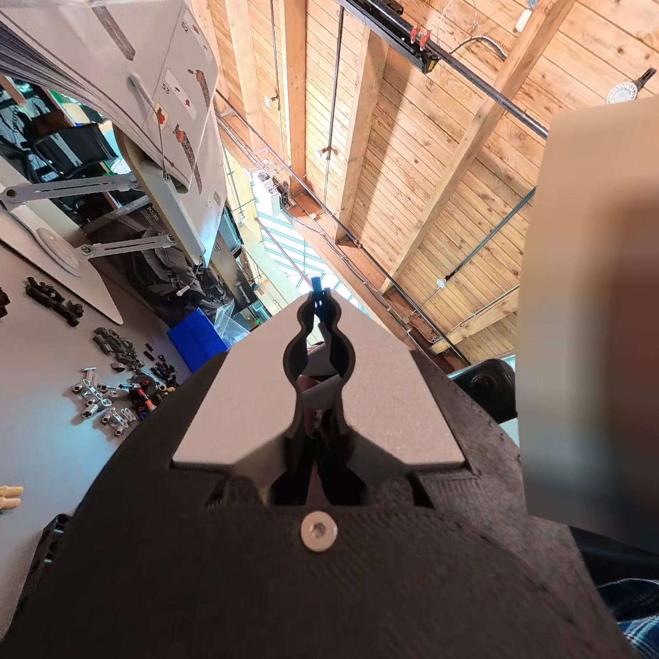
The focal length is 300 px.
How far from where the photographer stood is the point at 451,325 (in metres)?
4.369

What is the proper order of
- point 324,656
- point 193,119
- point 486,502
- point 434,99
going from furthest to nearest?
point 434,99, point 193,119, point 486,502, point 324,656

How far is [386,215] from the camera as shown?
4.085 meters

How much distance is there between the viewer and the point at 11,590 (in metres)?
0.123

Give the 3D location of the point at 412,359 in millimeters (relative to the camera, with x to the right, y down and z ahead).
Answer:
(26, 9, 92)

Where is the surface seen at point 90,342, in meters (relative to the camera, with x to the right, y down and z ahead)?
(-0.273, 0.014, 0.331)

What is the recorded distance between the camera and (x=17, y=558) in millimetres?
132

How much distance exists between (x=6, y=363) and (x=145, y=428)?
220 millimetres

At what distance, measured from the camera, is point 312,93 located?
3.822m

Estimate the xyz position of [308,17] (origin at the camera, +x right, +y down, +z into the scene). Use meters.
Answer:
(-0.226, -3.381, 3.153)

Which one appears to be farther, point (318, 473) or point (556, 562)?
point (318, 473)

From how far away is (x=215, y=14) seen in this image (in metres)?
4.282

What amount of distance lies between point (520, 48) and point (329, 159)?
2931mm

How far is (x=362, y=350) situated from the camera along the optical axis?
0.315 ft

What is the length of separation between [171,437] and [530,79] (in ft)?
9.756

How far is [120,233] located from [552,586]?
2.776ft

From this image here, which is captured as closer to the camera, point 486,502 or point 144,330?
point 486,502

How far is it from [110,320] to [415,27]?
2640 millimetres

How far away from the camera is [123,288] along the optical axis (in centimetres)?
64.5

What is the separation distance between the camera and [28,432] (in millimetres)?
179

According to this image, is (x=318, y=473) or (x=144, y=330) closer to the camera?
(x=318, y=473)

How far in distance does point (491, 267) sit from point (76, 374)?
361.9 cm

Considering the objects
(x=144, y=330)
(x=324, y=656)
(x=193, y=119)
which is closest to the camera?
(x=324, y=656)
